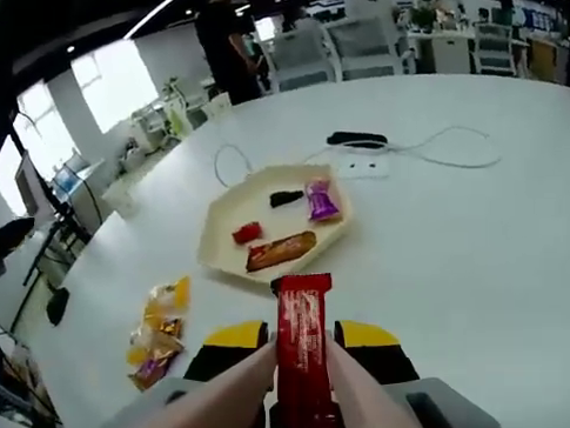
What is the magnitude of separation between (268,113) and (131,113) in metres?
4.887

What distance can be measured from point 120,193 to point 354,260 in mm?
572

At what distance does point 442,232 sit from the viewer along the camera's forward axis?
234 millimetres

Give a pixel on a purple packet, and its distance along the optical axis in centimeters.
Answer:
[322, 200], 30.9 centimeters

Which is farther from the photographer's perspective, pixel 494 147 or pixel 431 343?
pixel 494 147

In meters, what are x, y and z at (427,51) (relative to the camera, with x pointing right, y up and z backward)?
(1.434, 1.674, -1.834)

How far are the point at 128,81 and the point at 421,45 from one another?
5.218m

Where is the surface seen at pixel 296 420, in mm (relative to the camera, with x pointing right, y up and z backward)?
(3, -93, -83)

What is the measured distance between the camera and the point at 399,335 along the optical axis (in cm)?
17.8

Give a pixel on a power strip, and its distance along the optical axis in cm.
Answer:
(368, 165), 36.5 cm

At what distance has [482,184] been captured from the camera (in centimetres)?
25.5

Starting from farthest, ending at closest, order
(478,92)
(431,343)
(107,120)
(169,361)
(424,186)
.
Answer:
1. (107,120)
2. (478,92)
3. (424,186)
4. (169,361)
5. (431,343)

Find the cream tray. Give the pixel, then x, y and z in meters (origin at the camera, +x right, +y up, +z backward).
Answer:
[225,223], at (-0.089, -0.015, -0.363)

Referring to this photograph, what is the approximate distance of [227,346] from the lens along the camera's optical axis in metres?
0.082

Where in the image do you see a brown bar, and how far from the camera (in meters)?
(281,251), 0.275 meters

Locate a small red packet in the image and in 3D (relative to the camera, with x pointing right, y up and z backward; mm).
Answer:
(247, 232), at (-49, -24, -319)

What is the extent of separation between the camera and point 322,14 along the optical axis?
4.759 m

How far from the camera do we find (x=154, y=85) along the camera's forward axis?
4402 millimetres

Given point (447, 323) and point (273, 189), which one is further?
point (273, 189)

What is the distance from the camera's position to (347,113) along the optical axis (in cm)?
54.9

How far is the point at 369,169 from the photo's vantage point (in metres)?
0.357

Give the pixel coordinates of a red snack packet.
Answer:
(303, 368)

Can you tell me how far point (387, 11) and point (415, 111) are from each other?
1654 mm
